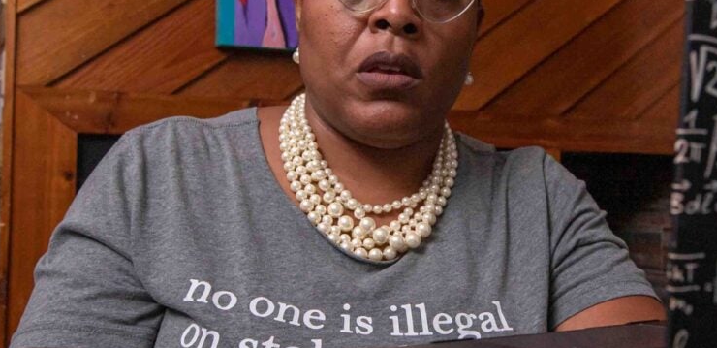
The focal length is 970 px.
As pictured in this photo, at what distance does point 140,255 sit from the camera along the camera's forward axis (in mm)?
955

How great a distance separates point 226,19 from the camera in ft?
6.04

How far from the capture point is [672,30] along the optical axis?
2.30 m

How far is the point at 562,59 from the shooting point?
219 cm

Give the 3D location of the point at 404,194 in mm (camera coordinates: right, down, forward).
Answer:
(52, 22, 1078)

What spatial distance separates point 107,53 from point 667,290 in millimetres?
1533

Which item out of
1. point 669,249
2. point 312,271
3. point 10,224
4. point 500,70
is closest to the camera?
point 669,249

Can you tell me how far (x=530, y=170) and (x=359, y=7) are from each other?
0.99 feet

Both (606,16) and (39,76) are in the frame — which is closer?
(39,76)

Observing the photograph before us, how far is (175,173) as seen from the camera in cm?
102

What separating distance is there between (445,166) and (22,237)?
908mm

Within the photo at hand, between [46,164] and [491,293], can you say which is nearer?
[491,293]

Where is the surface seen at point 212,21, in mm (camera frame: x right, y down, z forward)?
(-281, -295, 1861)

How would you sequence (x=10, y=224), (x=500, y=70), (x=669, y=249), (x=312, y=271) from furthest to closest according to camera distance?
(x=500, y=70) > (x=10, y=224) > (x=312, y=271) > (x=669, y=249)

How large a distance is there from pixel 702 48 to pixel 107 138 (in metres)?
1.53

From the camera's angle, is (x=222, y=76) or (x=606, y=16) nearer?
(x=222, y=76)

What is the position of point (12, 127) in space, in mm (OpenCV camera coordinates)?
(-599, -82, 1693)

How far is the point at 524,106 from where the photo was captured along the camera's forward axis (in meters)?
2.14

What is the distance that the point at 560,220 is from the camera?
3.60ft

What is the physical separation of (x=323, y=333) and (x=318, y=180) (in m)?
0.18

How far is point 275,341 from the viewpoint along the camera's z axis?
0.92 metres

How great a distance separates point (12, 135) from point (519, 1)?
1104 mm

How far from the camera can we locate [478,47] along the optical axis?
2.08m
